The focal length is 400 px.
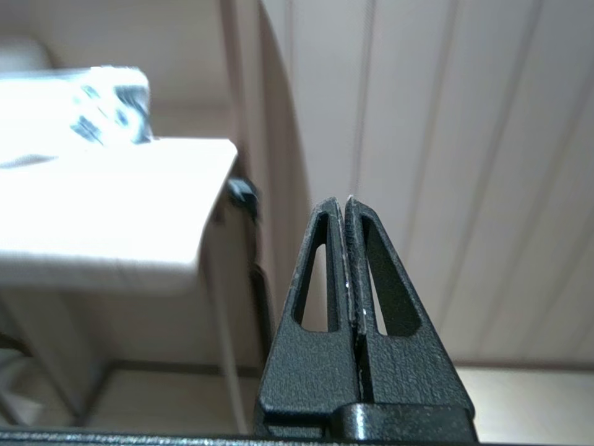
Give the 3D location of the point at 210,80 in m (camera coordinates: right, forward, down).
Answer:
(-0.141, 0.654, -0.231)

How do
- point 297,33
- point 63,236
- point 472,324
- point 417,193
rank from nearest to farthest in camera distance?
point 63,236, point 297,33, point 417,193, point 472,324

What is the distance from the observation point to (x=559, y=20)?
0.572 meters

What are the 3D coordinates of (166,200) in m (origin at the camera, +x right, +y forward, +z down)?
(-0.149, 0.463, -0.026)

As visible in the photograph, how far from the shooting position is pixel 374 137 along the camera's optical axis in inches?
27.60

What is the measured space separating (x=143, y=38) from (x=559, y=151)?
723 millimetres

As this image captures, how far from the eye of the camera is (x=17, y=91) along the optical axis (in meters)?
0.514

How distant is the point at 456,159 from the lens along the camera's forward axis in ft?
2.341

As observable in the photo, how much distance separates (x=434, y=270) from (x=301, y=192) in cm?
35.1

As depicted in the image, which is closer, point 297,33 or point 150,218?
point 150,218

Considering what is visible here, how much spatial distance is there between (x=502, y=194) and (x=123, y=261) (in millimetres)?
670

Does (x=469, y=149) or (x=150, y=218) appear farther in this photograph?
(x=469, y=149)

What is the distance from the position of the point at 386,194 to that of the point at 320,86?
0.794 ft

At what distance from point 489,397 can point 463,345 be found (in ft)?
0.477

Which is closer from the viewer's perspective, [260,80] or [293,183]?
[260,80]

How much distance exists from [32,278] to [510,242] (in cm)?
81.8

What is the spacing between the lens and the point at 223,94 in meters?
0.671

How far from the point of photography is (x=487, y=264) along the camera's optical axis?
0.857m

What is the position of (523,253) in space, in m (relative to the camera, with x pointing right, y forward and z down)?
(0.478, 0.830, 0.063)

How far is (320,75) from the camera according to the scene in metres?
0.646

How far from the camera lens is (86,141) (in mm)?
558

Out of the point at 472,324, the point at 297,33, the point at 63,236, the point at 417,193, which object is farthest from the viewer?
the point at 472,324

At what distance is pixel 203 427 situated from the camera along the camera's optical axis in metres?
1.003
